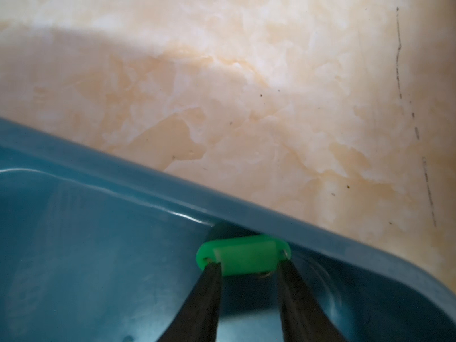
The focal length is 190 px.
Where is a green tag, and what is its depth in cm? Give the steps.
Pixel: (250, 254)
Edges: (196, 261), (290, 250)
Size in pixels = √((290 - 196)² + (261 - 250)²) = 95 px
Real size ≈ 4.7 cm
Depth = focal length × real size / size in pixels = 190 × 4.7 / 95 = 9.4 cm
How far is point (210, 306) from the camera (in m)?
0.075
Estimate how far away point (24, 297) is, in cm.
9.5
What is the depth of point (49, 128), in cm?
10.9
